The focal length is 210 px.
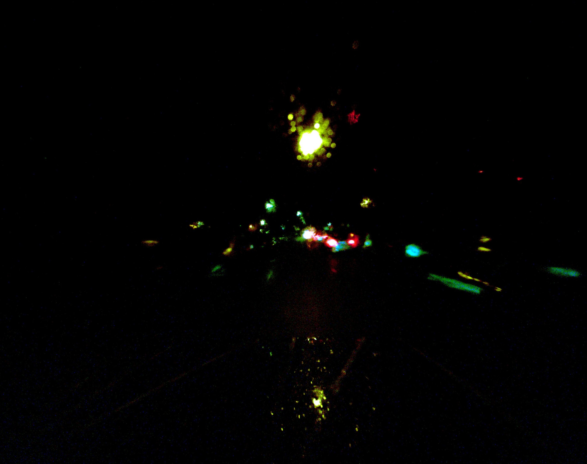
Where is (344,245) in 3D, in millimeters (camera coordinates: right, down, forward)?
(3111, 683, 12885)

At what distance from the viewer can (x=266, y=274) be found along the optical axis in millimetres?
8295

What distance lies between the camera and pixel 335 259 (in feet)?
36.7

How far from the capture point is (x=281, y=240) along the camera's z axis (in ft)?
102

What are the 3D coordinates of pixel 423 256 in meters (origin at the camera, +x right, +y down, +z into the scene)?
(6.10, 1.03, 9.72)

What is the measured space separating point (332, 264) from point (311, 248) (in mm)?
9159

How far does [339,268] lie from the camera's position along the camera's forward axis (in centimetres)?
871

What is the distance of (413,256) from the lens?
9.83 metres

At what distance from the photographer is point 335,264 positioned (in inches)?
378

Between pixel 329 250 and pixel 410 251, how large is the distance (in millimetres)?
6783

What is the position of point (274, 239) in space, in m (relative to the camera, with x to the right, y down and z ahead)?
(-1.80, 0.48, 18.60)

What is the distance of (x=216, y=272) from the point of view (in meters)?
6.30

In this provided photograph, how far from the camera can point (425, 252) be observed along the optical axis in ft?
31.7

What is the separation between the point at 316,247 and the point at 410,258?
1004 cm

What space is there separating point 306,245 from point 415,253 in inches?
505

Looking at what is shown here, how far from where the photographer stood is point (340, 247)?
41.9 feet
